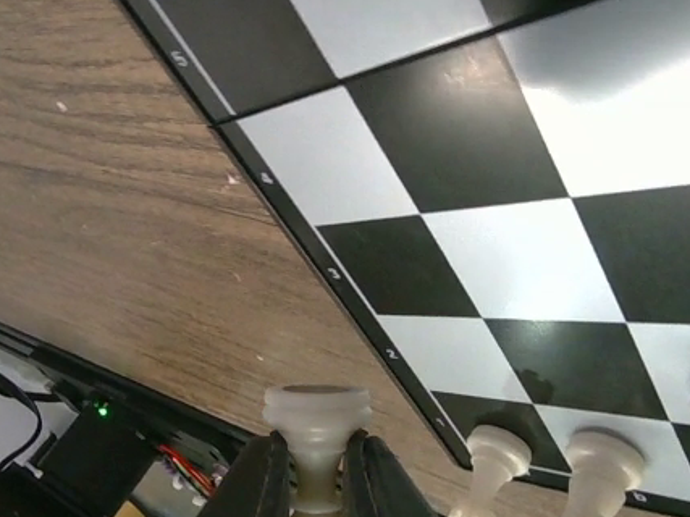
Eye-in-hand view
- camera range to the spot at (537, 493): 9.2 in.
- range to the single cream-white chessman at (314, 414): 3.4 in.
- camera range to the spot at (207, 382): 13.0 in.
